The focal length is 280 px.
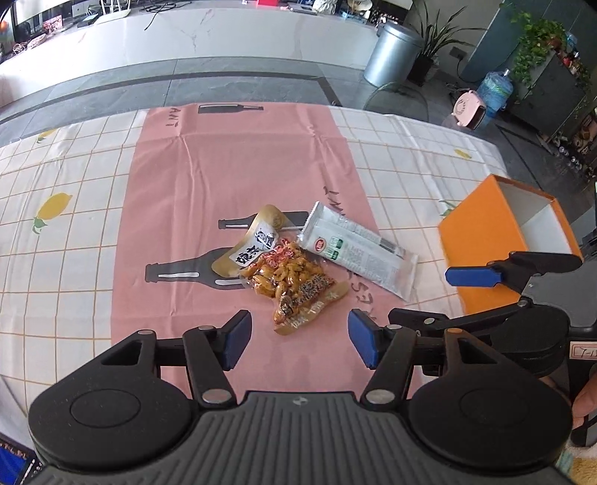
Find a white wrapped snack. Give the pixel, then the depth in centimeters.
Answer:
(358, 250), 30.2 centimeters

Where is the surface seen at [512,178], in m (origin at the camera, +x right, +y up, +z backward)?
(1.411, 0.474, -1.402)

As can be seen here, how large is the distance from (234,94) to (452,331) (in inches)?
50.95

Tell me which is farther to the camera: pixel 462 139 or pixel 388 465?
pixel 462 139

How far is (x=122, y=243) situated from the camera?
0.255 m

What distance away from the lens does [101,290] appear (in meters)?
0.227

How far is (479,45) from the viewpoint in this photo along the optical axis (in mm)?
1518

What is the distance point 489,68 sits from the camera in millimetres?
1715

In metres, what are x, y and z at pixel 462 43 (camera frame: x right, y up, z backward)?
(1.133, 1.429, -1.276)

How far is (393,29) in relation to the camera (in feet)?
3.701

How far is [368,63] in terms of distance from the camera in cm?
141.6

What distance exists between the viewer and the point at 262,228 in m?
0.282

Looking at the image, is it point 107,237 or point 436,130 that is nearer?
point 107,237

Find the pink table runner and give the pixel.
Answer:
[239, 179]

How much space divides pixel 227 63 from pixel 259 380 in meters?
1.562

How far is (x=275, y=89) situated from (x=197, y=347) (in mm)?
1360

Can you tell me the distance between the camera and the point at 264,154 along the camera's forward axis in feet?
1.155

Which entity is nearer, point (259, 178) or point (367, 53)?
point (259, 178)

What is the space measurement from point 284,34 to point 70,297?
1628mm

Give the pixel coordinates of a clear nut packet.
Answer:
(291, 280)
